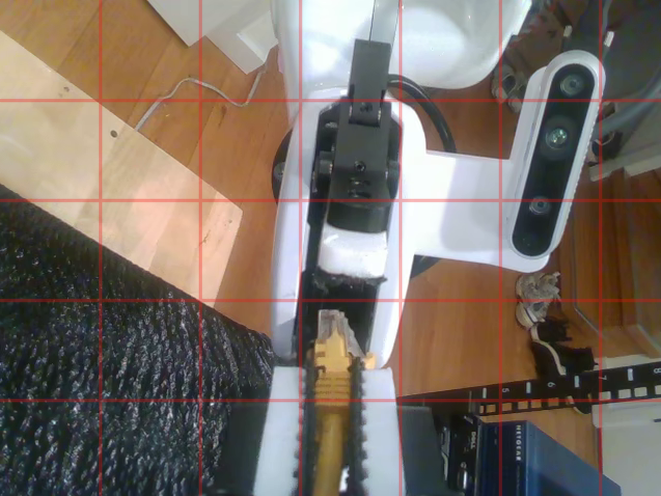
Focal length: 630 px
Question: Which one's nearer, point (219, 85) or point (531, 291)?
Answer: Point (219, 85)

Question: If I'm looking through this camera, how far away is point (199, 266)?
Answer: Roughly 0.75 m

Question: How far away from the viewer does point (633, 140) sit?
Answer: Roughly 4.79 m

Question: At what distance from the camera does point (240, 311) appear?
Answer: Roughly 2.05 m

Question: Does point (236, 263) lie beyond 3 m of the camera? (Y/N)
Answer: N

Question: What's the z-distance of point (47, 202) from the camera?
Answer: Roughly 0.62 m

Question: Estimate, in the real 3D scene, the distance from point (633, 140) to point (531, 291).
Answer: Roughly 1.61 m

